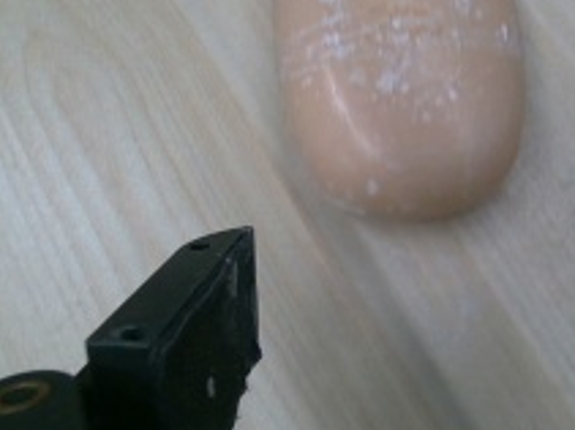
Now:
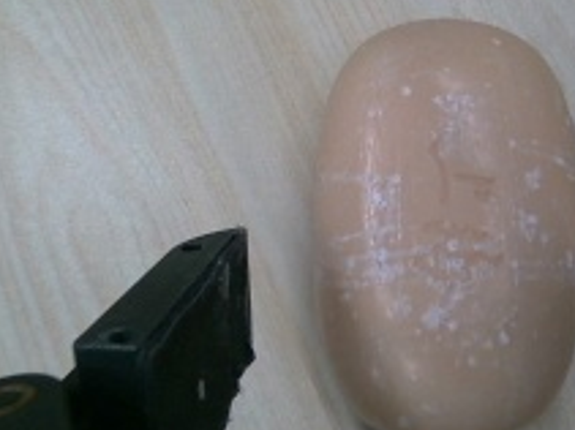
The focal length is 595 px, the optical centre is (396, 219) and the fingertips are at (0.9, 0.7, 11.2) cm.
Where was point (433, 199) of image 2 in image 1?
out of view
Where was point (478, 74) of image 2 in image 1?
out of view
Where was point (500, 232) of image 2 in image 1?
[438, 9]
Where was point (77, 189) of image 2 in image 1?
[61, 60]
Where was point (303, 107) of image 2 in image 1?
out of view
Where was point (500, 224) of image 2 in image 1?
[437, 3]
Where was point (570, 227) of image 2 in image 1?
[502, 6]
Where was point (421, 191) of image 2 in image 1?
out of view
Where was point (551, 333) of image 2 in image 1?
[497, 91]
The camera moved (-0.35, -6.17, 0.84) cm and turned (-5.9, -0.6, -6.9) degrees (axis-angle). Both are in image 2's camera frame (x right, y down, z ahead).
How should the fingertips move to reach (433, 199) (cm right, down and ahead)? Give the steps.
In image 1: out of view, so can't triangulate
Estimated depth ≈ 11.9 cm
Right of the camera = (x - centre x) * depth / focal length = (433 - 396) * 11.9 / 595 = 0.7 cm
Down from the camera = (y - centre y) * depth / focal length = (199 - 219) * 11.9 / 595 = -0.4 cm
From the fingertips = (right, down, depth) - fingertips = (0.7, -0.4, 11.9) - (0.9, 0.7, 11.2) = (-0.2, -1.1, 0.7) cm
If I closed now, would that point be between the fingertips? maybe
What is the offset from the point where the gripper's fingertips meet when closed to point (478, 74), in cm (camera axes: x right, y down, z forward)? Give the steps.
In image 1: out of view, so can't triangulate
Estimated depth ≈ 12.6 cm
Right of the camera = (x - centre x) * depth / focal length = (478 - 396) * 12.6 / 595 = 1.7 cm
Down from the camera = (y - centre y) * depth / focal length = (74 - 219) * 12.6 / 595 = -3.1 cm
From the fingertips = (right, down, depth) - fingertips = (1.7, -3.1, 12.6) - (0.9, 0.7, 11.2) = (0.8, -3.8, 1.4) cm
If I closed now, would that point be between the fingertips? no
